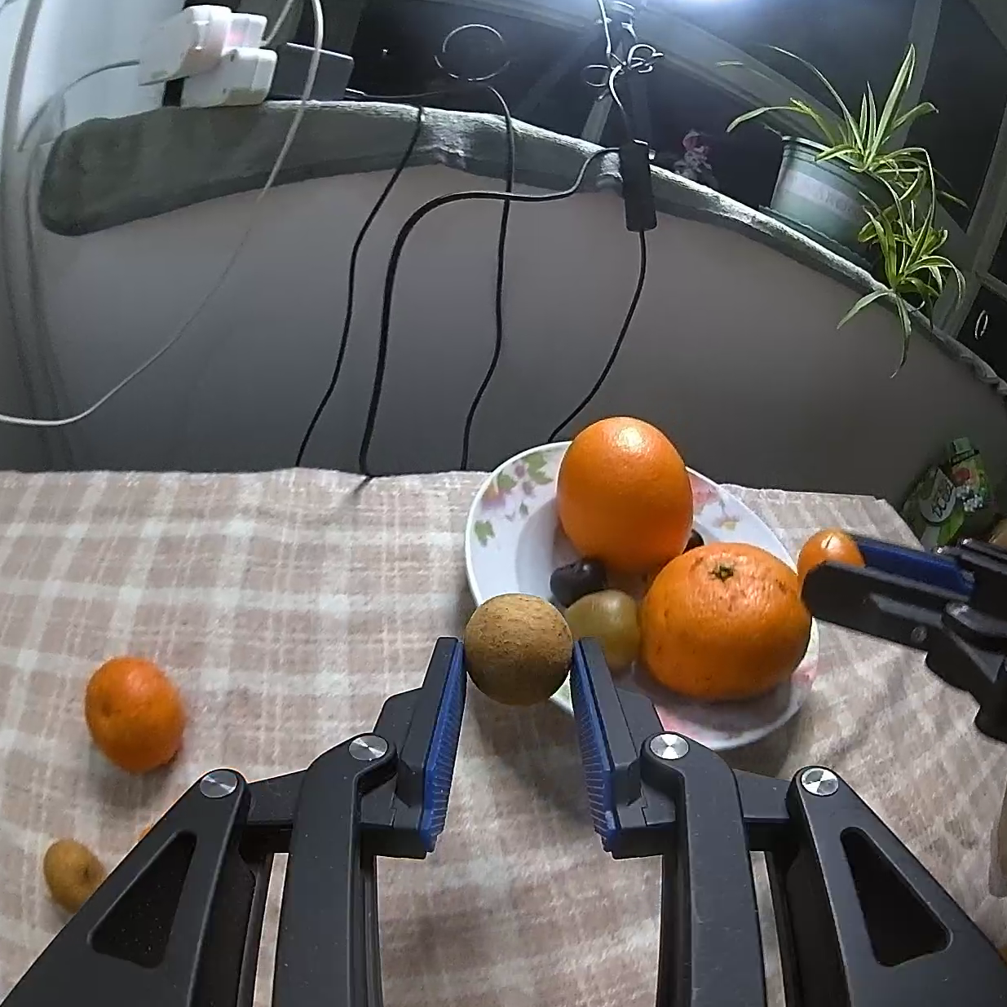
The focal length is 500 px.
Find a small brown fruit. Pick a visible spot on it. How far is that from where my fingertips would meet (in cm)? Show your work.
Where the fingertips would meet: at (518, 655), depth ≈ 13.1 cm
Small brown fruit: at (517, 638), depth ≈ 11.0 cm
Ahead = object depth - fingertip depth = 11.0 - 13.1 = -2.1 cm
Right of the fingertips ≈ 0.0 cm
Down from the fingertips ≈ -0.9 cm
Distance = sqrt(ahead^2 + right^2 + down^2) = sqrt((-2.1)^2 + 0.0^2 + (-0.9)^2) = 2.3 cm
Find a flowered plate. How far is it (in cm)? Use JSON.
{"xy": [517, 543], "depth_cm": 22.4}
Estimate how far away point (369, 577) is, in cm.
21.4
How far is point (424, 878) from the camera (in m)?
0.13
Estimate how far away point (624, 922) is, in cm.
13.1
